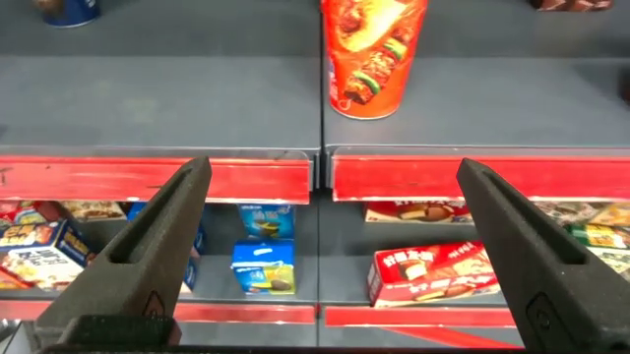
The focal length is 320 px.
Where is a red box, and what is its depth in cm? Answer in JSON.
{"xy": [429, 273], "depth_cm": 50.8}
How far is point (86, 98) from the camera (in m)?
0.321
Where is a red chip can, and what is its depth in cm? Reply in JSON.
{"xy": [372, 26], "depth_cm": 22.8}
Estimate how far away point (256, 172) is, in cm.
27.5
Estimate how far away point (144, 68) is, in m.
0.352
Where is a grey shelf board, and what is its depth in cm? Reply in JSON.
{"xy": [182, 78], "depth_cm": 34.1}
